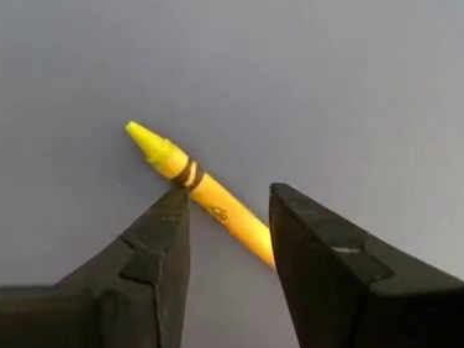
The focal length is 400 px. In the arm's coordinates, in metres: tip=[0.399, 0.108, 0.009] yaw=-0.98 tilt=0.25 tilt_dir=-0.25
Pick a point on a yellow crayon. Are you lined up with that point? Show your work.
Yellow crayon: at (203, 198)
Spot straight below the gripper: (215, 196)
Offset right in the picture ≈ -0.004 m
Offset up in the picture ≈ 0.000 m
Picture right, in the arm's axes = (cos(yaw), sin(yaw)) = (cos(-0.98), sin(-0.98)) = (0.557, -0.830)
Picture up, in the arm's axes = (-sin(yaw), cos(yaw)) = (0.830, 0.557)
Move = offset right × picture right + offset up × picture up = -0.004 × (0.557, -0.830) + 0.000 × (0.830, 0.557) = (-0.002, 0.003) m
New position = tip + move = (0.399, 0.108) + (-0.002, 0.003) = (0.397, 0.111) m
Length of the move = √((-0.002)² + 0.003²) = 0.004 m
Lined up (within 0.02 m)? 0.004 < 0.02, so yes
